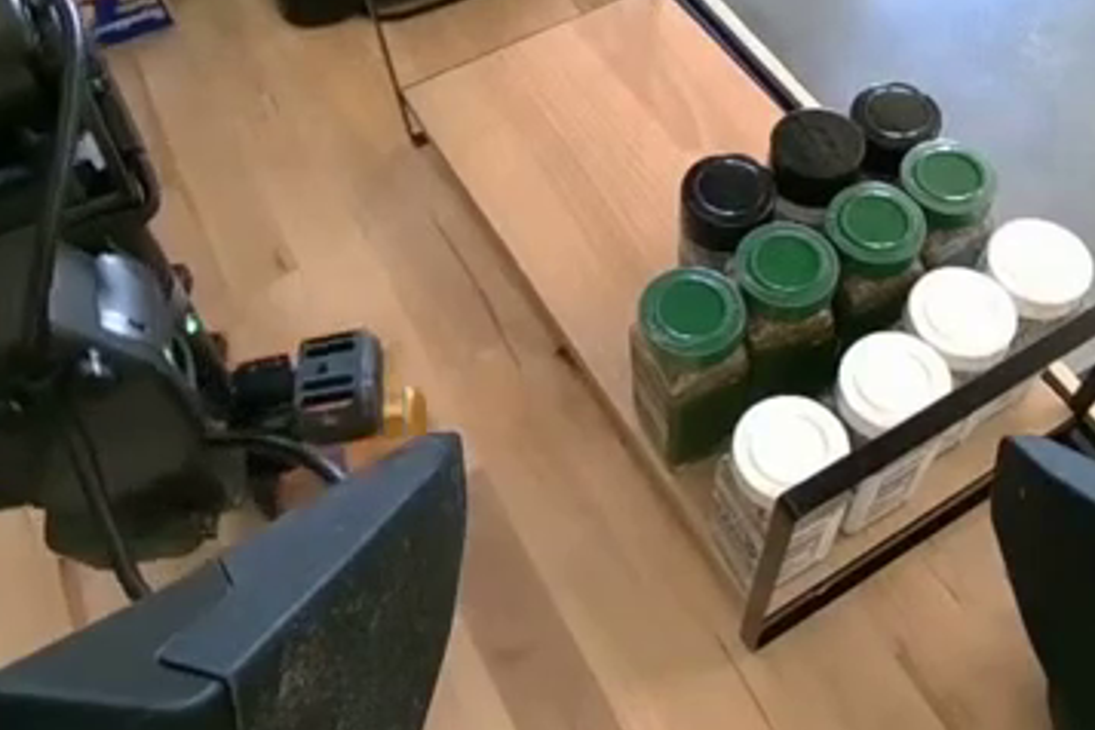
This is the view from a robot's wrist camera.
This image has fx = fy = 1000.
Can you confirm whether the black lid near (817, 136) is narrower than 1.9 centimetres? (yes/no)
No.
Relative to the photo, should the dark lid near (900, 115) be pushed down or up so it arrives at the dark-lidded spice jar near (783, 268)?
down
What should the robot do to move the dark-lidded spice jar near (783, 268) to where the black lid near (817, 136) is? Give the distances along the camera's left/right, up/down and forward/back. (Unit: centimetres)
2.1 to the right, 6.3 up, 3.7 forward
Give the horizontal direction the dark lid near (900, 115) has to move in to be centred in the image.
left
